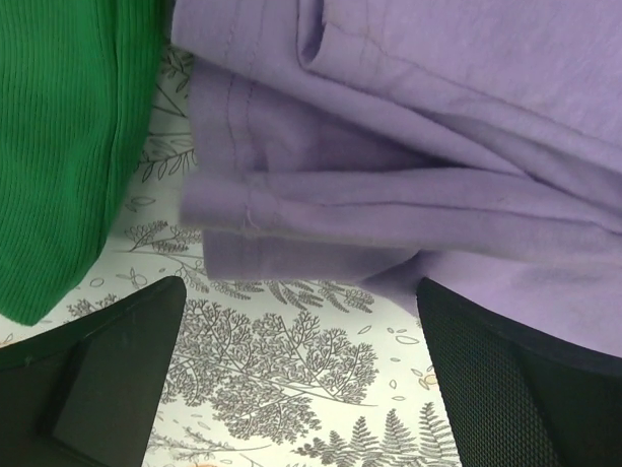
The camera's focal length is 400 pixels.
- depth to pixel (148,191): 14.8 cm.
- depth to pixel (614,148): 12.0 cm.
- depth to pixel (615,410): 5.6 cm.
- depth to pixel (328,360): 19.4 cm.
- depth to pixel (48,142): 12.3 cm.
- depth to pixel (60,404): 7.4 cm.
